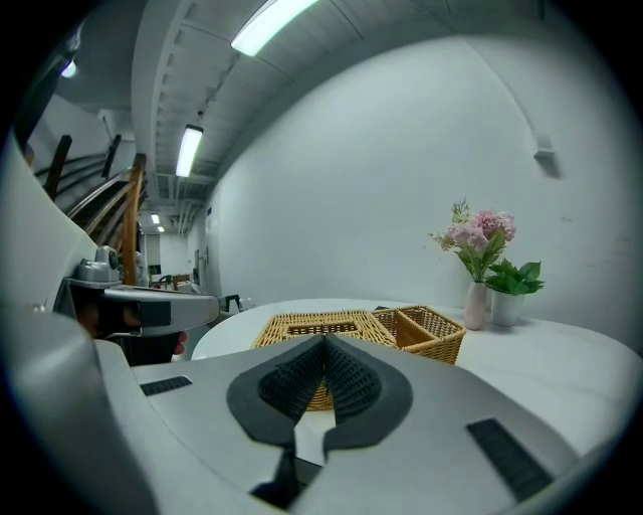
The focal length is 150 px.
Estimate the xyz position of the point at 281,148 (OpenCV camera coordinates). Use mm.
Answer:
(-334, -884, 1021)

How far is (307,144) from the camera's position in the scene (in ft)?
2.779

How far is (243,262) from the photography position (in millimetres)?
1498

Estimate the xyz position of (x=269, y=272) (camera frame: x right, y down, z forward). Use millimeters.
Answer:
(-430, 91, 1163)

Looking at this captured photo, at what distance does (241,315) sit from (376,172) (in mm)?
793

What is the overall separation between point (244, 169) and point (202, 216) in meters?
2.744

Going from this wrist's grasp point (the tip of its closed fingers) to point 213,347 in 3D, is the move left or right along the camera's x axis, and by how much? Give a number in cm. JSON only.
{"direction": "left", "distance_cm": 26.2}

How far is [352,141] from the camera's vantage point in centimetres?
65.5

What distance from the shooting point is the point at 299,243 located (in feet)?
3.030

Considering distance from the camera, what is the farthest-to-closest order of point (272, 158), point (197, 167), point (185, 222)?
point (185, 222)
point (197, 167)
point (272, 158)

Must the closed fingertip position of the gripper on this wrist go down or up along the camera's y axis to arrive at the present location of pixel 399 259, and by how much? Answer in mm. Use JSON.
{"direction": "up", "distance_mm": 59}

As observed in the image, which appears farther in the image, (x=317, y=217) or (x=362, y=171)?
(x=317, y=217)

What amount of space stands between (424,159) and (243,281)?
175.5cm

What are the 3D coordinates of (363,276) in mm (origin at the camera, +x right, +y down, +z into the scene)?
(175, 70, 674)

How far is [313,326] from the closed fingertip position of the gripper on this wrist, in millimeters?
141

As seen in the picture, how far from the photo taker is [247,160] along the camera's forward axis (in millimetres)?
1425

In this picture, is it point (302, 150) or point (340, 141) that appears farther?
point (302, 150)

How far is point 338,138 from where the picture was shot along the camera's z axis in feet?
2.309

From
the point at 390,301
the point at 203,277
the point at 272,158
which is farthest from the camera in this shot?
the point at 203,277

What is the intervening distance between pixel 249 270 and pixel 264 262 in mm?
325

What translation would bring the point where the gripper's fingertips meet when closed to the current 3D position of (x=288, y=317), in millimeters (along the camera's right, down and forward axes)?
(-60, 55, 169)

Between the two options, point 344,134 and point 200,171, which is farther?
point 200,171

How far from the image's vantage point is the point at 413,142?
485 millimetres

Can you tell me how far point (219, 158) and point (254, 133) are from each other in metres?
1.371

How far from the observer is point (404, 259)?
560 millimetres

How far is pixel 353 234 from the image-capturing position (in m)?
0.693

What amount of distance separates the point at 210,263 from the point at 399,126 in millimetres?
3419
